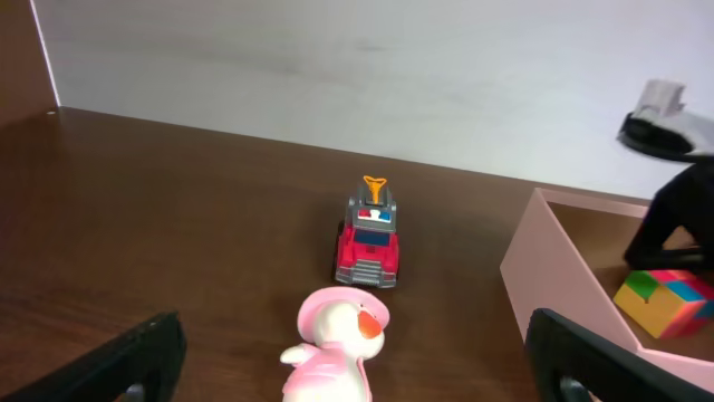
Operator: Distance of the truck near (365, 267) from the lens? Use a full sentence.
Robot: The truck near (365, 267) sits 12.6 inches from the camera.
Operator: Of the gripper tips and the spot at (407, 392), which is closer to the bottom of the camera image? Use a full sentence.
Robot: The spot at (407, 392) is nearer the bottom of the camera image than the gripper tips.
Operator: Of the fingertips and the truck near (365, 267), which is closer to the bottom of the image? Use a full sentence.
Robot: The fingertips are closer to the bottom edge than the truck near (365, 267).
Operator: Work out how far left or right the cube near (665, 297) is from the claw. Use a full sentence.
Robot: Laterally, the cube near (665, 297) lies away from the gripper tips by 11.2 inches right.
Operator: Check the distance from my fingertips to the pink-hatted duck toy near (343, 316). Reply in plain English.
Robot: Distance from the fingertips to the pink-hatted duck toy near (343, 316): 5.9 inches.
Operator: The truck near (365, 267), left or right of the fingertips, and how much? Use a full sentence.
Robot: Lining my fingers up with the truck near (365, 267) takes a sideways move of 0.3 inches right.
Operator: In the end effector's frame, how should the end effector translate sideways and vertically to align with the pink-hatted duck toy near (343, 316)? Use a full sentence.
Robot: To center the pink-hatted duck toy near (343, 316) on the tool axis, the gripper moves 0.4 inches left and 4.0 inches down.
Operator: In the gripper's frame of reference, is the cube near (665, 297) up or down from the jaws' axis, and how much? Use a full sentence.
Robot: In the end effector's frame, the vertical correction needed to align with the cube near (665, 297) is 6.0 inches down.
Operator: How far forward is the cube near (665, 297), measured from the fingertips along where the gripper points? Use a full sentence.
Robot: Ignoring sideways offset, the cube near (665, 297) is ahead of the fingertips along the approach axis by 7.5 inches.
